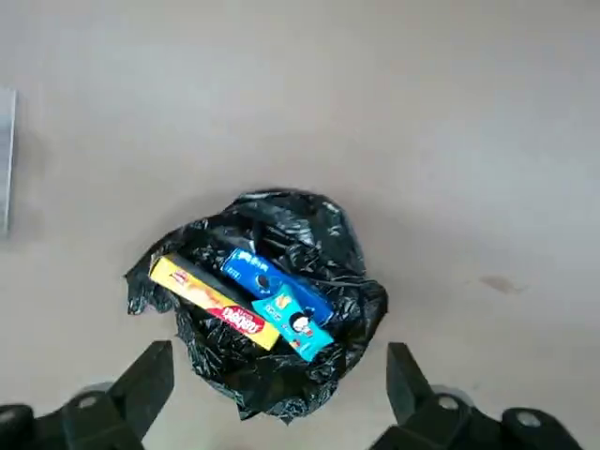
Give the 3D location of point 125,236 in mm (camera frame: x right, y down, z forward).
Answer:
(-280, 10, 574)

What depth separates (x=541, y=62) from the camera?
0.546m

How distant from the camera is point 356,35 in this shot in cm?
52.5

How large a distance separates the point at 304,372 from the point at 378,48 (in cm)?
51.9

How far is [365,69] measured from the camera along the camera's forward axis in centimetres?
53.6

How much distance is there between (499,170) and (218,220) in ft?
1.464

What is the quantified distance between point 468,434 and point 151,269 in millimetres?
482

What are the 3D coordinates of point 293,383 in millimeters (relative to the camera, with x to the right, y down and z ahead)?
(-13, 249, 587)

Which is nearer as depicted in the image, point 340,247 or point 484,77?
point 340,247

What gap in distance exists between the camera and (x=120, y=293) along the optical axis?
595mm

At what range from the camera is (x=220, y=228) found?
50.3cm

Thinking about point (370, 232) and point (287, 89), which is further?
point (370, 232)

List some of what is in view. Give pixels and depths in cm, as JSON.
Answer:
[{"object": "blue-and-white pouch", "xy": [255, 273], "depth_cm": 53.7}]

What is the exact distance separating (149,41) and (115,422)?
0.559 meters

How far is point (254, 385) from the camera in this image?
58.2cm

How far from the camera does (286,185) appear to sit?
56.7 centimetres

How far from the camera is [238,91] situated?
534mm

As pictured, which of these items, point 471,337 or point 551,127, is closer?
point 551,127
